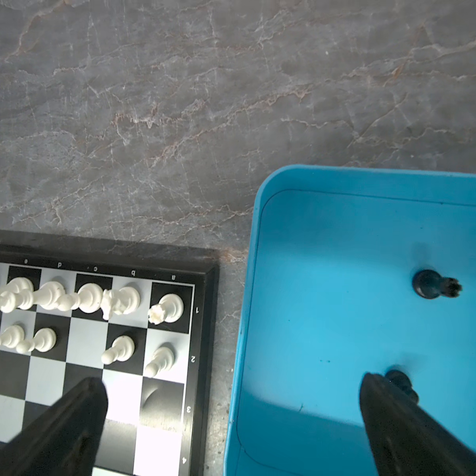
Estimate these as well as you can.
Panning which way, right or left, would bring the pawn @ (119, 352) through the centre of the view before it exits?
left
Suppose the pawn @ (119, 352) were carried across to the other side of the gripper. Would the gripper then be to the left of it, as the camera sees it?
yes
